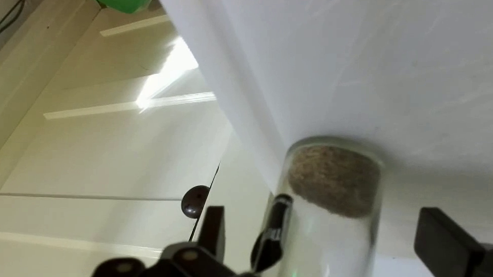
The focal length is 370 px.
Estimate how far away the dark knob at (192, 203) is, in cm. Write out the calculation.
Actual size ≈ 5.4 cm
Opposite edges: (188, 216), (199, 185)
Size in pixels = √((199 - 188)² + (216 - 185)²) = 33 px
Distance from the camera = focal length × actual size / size in pixels = 370 × 5.4 / 33 = 60.5 cm
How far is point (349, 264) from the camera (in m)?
0.14
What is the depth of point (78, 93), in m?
1.15
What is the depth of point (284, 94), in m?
0.14
